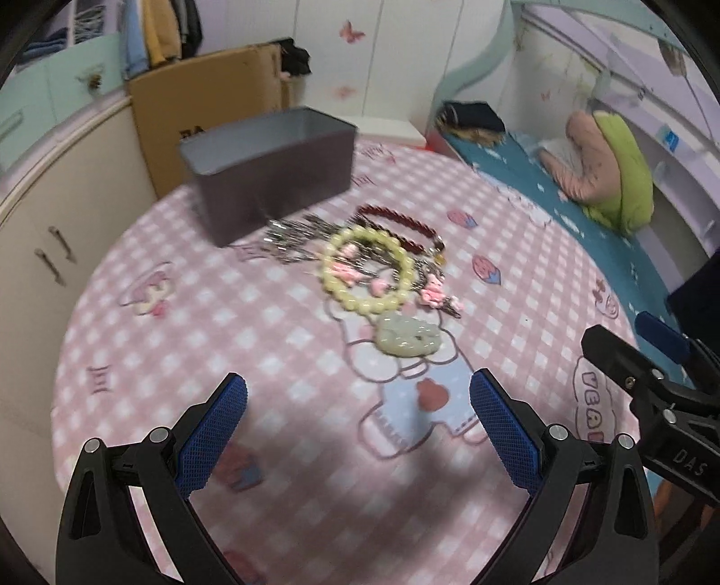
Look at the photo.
* **the spot at pixel (270,209) camera depth (inches):** 8
* **distance the spot at pixel (392,375) to the spot at pixel (502,430) (inches):** 3
* **nearest pick (the spot at pixel (321,169), the spot at pixel (392,375)):** spot at pixel (392,375)
